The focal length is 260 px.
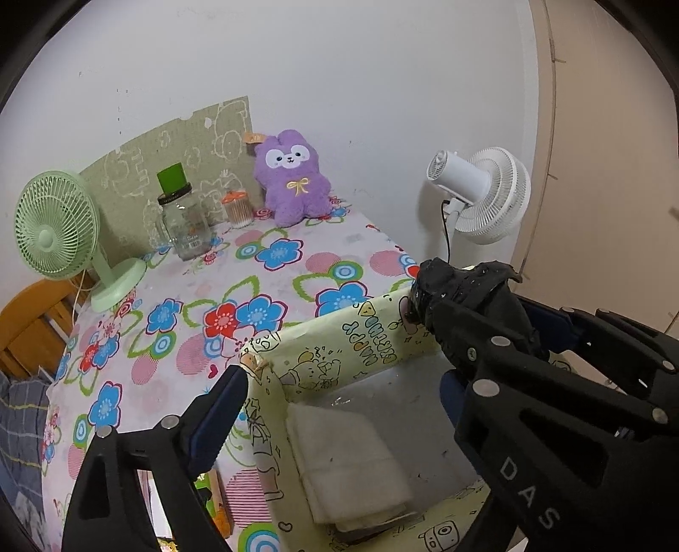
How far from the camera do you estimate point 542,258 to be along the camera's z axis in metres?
0.91

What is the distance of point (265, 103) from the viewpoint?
0.44 metres

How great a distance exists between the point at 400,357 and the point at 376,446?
0.283ft

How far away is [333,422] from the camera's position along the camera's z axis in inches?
6.44

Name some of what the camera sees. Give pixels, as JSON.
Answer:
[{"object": "wooden chair", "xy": [26, 323]}]

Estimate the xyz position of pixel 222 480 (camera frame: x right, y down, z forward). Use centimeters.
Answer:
(-10.6, 16.3, 17.2)

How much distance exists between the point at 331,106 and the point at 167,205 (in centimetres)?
42.0

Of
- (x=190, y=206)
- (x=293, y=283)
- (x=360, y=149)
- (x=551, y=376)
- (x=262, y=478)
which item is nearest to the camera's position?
(x=551, y=376)

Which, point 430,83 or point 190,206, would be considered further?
point 430,83

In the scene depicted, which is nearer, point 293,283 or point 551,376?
point 551,376

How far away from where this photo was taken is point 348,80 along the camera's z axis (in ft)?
1.51

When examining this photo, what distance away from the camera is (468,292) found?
11.3 centimetres

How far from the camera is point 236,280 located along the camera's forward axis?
1.251 ft

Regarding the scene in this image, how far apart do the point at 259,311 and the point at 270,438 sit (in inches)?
8.67

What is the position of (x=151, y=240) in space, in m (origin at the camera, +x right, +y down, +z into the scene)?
(-0.473, -0.138, 0.511)

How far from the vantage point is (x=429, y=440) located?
183 millimetres

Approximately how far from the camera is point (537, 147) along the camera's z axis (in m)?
0.70

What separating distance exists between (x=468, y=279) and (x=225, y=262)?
0.41m
